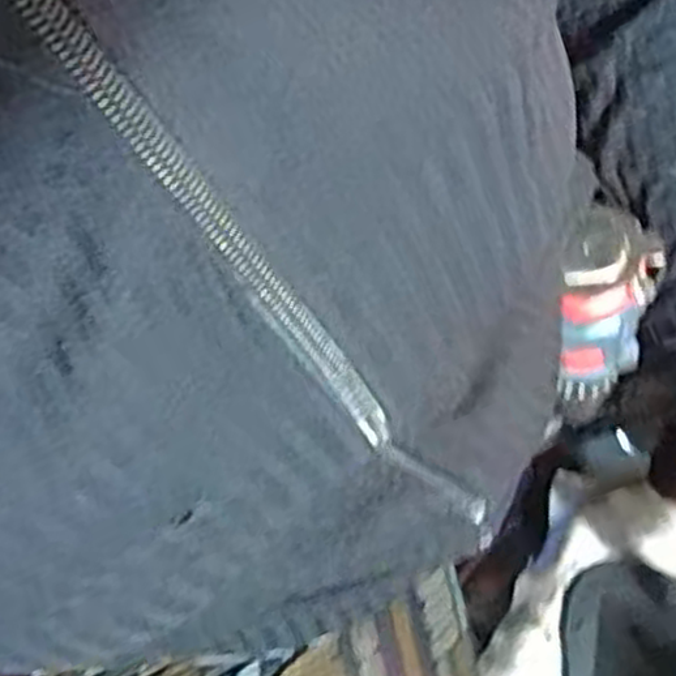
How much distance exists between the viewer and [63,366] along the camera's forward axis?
0.642 ft

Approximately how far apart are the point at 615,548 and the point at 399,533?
30.2 cm

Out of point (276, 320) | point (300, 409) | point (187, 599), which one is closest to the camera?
point (276, 320)

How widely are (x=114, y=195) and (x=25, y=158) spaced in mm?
17

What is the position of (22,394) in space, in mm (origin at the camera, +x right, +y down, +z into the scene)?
(-62, 12, 194)

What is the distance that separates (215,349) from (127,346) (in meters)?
0.020

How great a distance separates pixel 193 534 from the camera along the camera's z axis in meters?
0.250

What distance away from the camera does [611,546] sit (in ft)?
1.952

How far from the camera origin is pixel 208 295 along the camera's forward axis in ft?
0.662

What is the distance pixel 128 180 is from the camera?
183mm

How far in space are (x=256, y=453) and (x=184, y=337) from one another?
0.149ft

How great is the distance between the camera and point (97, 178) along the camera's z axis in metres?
0.180

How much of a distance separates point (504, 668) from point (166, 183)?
47.6 centimetres

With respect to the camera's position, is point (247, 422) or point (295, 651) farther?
point (295, 651)

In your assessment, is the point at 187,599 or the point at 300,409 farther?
the point at 187,599

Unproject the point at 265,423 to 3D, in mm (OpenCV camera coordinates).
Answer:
(-17, 21, 232)

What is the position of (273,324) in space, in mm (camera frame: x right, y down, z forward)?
(-14, -3, 212)

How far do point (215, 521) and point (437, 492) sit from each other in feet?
0.377

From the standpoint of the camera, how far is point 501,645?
0.586m

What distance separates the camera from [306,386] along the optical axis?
0.229 metres

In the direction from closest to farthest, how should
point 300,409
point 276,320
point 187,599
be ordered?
1. point 276,320
2. point 300,409
3. point 187,599

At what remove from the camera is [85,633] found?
257 millimetres
